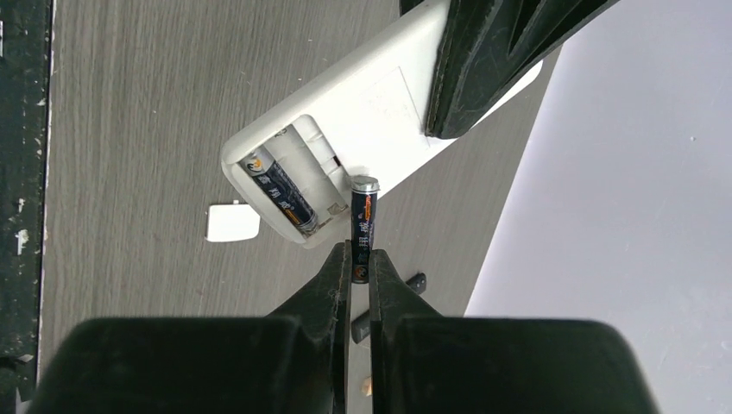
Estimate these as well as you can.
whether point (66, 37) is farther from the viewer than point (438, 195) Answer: Nope
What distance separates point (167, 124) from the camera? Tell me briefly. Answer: Roughly 0.276 m.
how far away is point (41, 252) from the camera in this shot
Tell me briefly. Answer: Estimated at 0.252 m.
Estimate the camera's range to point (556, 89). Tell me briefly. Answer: Looks like 0.712 m.
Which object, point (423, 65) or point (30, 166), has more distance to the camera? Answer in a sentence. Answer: Point (30, 166), it's more distant.
